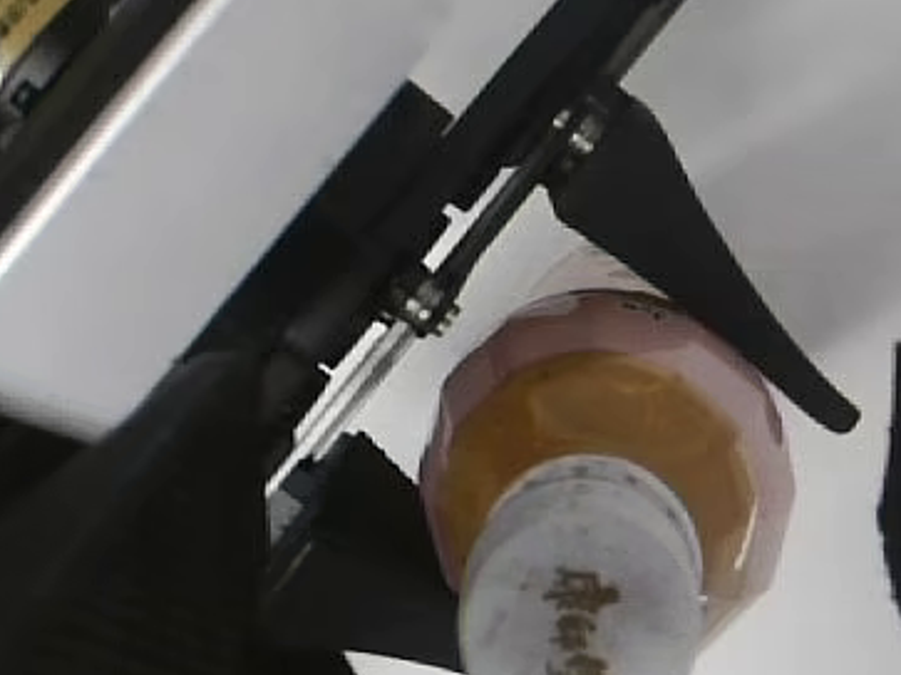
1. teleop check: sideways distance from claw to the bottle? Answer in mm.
4 mm to the right
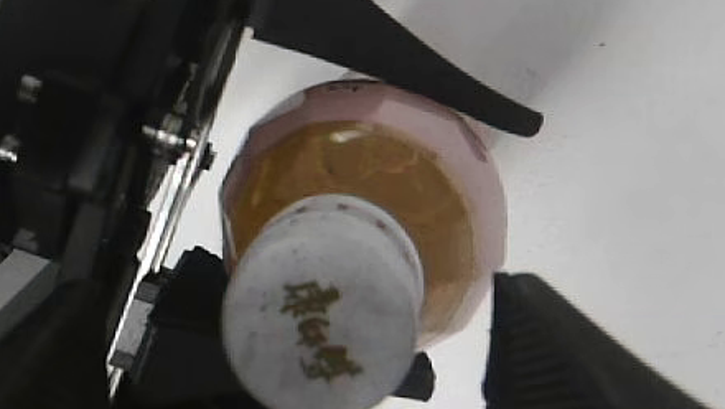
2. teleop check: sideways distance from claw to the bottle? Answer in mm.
13 mm to the right
